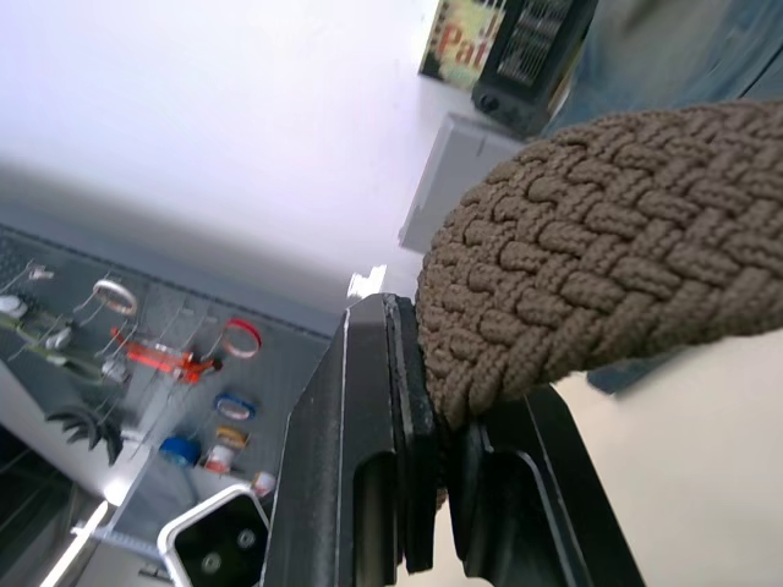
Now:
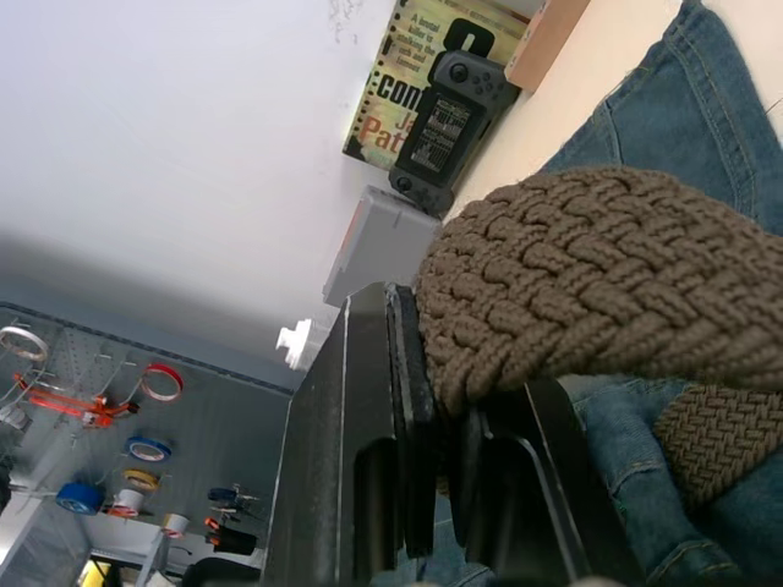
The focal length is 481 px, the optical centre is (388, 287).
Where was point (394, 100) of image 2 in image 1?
[477, 1]
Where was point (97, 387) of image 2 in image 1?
[182, 342]
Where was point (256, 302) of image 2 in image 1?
[331, 255]
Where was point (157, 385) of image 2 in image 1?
[237, 342]
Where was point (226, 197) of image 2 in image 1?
[297, 138]
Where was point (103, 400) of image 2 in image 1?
[190, 356]
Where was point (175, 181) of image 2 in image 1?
[245, 124]
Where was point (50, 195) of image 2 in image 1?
[131, 147]
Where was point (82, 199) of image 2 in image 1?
[159, 150]
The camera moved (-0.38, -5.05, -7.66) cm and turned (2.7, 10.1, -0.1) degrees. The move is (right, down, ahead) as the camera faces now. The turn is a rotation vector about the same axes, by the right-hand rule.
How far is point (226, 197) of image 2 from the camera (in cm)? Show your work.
In image 1: (297, 138)
Lens distortion: small
With the camera's turn undone = (297, 138) rotated by (-2.7, -10.1, 0.1) degrees = (207, 155)
Shift in y = 155 - 197 = -42 px
Pixels from centre = 155 - 287 = -132 px
Depth = (focal length * move down - pixels from centre * move ahead) / shift = (481 * (-5.05) - (-132) * (-7.66)) / (-42) = (-2429.05 - 1011.12) / (-42) = -3440.17 / (-42) = 81.9 cm
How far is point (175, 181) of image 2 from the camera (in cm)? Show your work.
In image 1: (245, 124)
Lens distortion: small
With the camera's turn undone = (245, 124) rotated by (-2.7, -10.1, 0.1) degrees = (150, 138)
Shift in y = 138 - 181 = -43 px
Pixels from centre = 138 - 287 = -149 px
Depth = (focal length * move down - pixels from centre * move ahead) / shift = (481 * (-5.05) - (-149) * (-7.66)) / (-43) = (-2429.05 - 1141.34) / (-43) = -3570.39 / (-43) = 83.0 cm
